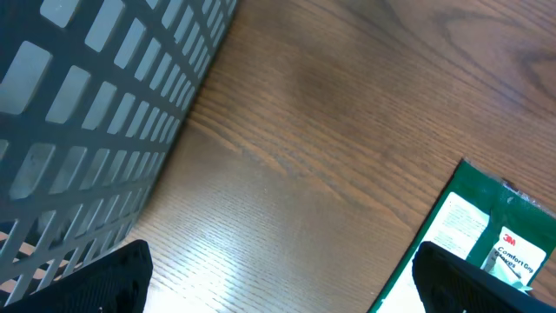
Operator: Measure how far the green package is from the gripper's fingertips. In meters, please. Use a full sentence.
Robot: From the end effector fingertips to the green package it is 0.330 m.
